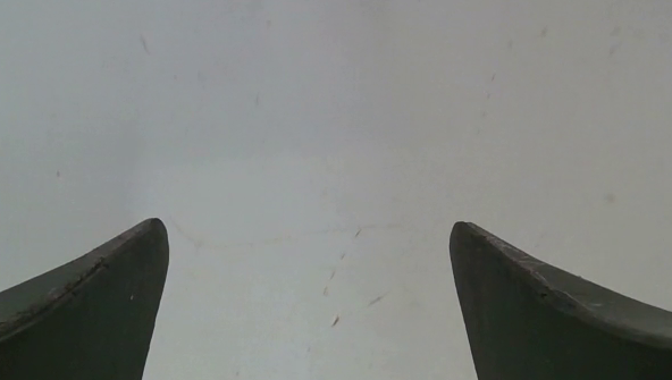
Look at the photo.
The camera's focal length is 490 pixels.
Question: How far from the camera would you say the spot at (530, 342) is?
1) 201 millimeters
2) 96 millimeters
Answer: 2) 96 millimeters

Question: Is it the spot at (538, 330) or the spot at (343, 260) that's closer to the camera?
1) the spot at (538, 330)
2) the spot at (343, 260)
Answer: 1) the spot at (538, 330)

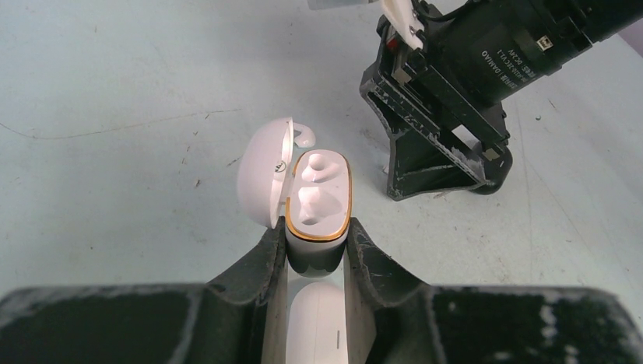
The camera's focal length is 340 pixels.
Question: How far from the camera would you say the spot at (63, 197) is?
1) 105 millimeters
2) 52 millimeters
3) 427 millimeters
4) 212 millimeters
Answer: 4) 212 millimeters

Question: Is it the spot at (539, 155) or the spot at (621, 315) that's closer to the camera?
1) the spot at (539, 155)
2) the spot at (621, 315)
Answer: 2) the spot at (621, 315)

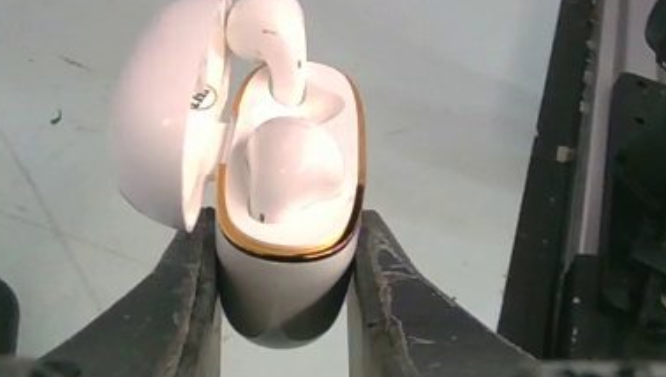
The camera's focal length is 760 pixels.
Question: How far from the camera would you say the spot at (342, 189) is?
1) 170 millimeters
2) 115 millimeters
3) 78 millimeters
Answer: 2) 115 millimeters

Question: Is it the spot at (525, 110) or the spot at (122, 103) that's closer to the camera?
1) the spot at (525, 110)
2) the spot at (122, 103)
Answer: 2) the spot at (122, 103)

